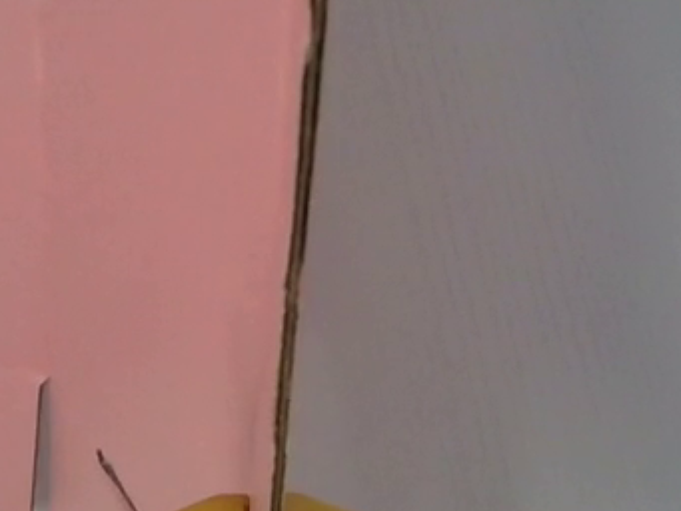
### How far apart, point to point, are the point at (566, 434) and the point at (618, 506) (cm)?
2.5 centimetres

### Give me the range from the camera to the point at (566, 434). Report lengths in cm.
23.3 centimetres

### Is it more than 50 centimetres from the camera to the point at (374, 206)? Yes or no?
no

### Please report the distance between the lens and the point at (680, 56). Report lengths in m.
0.246 metres

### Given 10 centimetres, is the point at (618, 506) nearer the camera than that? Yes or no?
no

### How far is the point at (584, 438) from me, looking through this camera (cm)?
23.4 centimetres

